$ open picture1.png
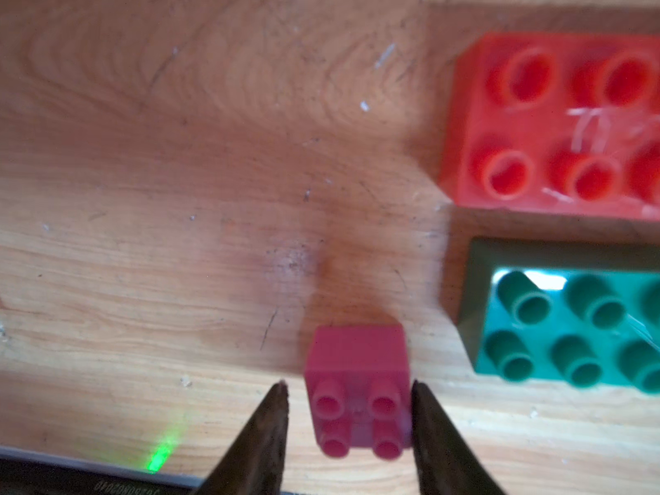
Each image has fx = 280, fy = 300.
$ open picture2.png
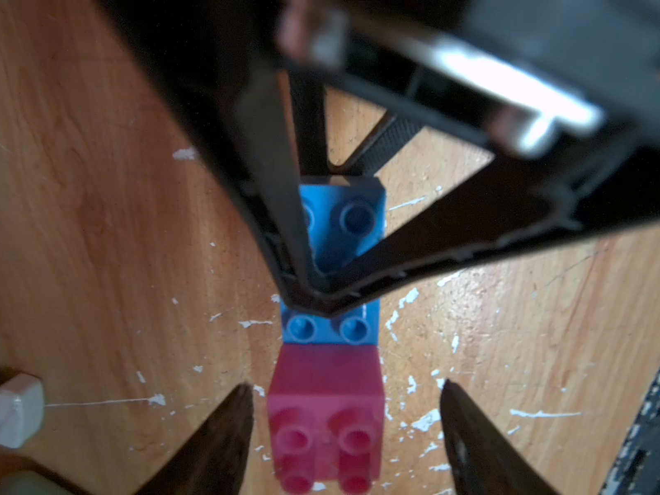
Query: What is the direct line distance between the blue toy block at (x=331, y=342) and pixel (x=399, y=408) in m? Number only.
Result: 0.148
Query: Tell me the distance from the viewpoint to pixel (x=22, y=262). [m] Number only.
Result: 0.181
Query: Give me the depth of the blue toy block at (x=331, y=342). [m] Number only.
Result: 0.087
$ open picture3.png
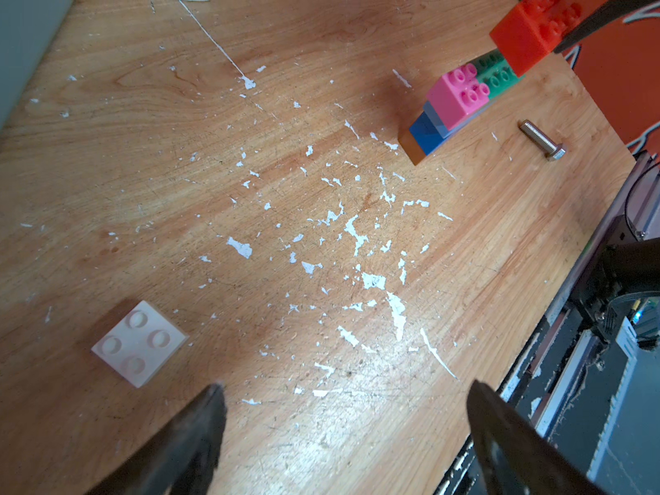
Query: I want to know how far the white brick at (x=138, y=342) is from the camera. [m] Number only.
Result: 0.163
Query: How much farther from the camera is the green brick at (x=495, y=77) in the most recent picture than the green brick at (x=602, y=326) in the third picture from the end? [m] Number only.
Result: 0.136
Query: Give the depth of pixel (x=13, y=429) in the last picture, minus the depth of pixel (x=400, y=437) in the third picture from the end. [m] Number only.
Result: 0.070
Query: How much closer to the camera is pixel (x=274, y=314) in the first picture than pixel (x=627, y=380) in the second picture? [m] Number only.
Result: 0.079
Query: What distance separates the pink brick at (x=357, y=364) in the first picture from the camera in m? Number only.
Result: 0.083
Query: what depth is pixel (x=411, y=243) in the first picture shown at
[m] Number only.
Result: 0.085
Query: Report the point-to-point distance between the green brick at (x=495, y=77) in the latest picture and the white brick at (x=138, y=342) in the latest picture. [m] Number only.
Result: 0.291
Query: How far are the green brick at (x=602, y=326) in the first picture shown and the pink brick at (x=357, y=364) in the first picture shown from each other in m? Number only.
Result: 0.063
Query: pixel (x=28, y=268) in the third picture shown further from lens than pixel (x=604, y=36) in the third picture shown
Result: no
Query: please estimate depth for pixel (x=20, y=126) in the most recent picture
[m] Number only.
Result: 0.186
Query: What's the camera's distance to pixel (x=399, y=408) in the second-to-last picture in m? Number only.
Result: 0.201
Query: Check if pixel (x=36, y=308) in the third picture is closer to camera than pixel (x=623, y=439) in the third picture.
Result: yes
